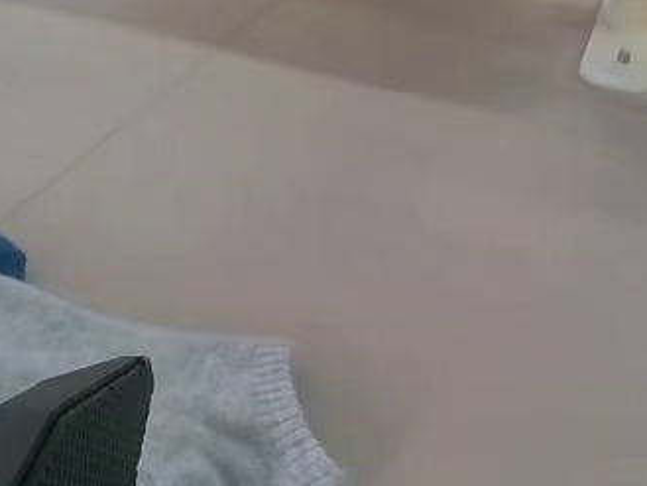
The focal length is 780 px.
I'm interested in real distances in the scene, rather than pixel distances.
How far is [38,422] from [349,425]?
0.586 feet

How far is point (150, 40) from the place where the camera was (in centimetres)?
45.7

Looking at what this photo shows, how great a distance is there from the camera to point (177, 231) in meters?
0.32

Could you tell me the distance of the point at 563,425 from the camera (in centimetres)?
24.6

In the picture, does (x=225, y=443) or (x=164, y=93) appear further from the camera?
(x=164, y=93)

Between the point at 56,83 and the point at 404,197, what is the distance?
199mm

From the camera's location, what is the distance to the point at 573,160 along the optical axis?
37.2cm

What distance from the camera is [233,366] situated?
248 millimetres

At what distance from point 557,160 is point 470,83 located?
7.9cm

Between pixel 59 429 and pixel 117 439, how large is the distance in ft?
0.05

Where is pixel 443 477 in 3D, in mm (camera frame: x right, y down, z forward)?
(36, 71, 230)

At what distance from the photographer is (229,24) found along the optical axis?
1.559 feet

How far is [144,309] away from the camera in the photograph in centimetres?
28.3

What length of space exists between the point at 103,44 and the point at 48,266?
7.66 inches

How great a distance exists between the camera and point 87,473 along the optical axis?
79mm

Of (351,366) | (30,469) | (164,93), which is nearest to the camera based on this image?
(30,469)

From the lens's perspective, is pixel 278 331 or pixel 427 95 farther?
pixel 427 95

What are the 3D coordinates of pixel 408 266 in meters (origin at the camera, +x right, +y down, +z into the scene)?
(0.033, 0.010, 0.305)

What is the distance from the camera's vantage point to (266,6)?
1.624 ft

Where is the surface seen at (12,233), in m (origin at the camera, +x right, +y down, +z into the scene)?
(-0.125, -0.004, 0.318)

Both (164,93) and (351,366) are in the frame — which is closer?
(351,366)

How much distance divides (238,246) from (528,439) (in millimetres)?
136

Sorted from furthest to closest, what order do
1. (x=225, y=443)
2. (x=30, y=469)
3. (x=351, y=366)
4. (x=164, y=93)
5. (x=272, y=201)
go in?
(x=164, y=93) > (x=272, y=201) > (x=351, y=366) > (x=225, y=443) > (x=30, y=469)
